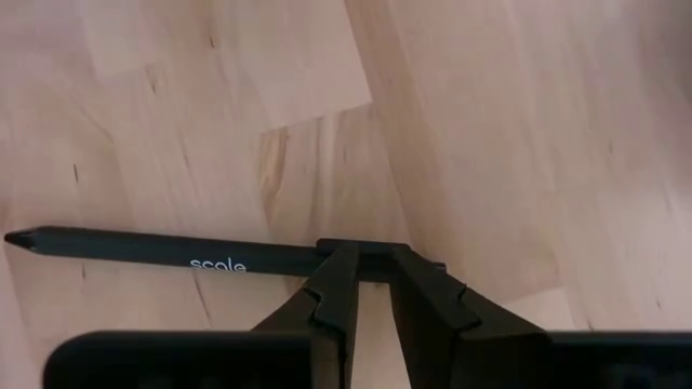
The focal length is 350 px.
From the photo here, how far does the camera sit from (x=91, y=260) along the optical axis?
0.111m

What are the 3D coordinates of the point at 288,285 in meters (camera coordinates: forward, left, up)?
(0.111, 0.017, -0.028)

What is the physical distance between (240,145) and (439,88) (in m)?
0.066

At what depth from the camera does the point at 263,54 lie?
112 mm

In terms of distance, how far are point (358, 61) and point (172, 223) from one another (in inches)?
3.08

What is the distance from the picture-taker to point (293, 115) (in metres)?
0.111

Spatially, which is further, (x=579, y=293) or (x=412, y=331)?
(x=579, y=293)

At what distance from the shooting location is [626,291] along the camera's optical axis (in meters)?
0.113

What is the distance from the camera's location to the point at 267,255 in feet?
0.343

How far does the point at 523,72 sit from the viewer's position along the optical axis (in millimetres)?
113

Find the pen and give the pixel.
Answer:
(163,251)

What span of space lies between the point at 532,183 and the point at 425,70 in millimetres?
50

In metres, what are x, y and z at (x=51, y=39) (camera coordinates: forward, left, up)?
(0.113, 0.095, 0.051)

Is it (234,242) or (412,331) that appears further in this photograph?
(234,242)

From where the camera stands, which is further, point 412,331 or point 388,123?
point 388,123

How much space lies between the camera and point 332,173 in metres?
0.110

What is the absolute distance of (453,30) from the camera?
113 millimetres

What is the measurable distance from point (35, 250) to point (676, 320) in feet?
0.666
